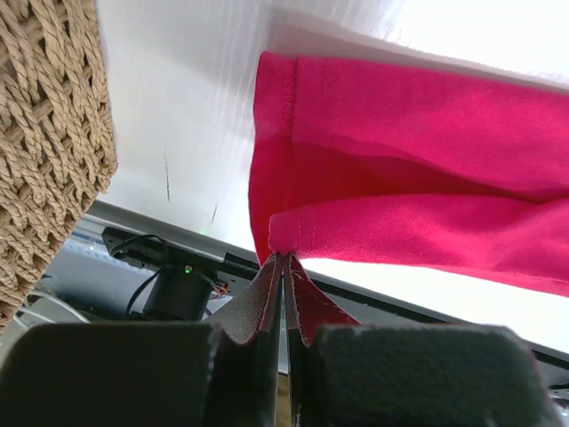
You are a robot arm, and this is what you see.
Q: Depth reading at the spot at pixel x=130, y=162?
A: 10.3 in
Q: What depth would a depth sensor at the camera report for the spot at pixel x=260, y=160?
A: 7.5 in
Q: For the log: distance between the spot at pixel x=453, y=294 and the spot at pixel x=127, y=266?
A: 14.8 in
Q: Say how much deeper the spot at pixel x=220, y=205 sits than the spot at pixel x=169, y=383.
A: 10.1 in
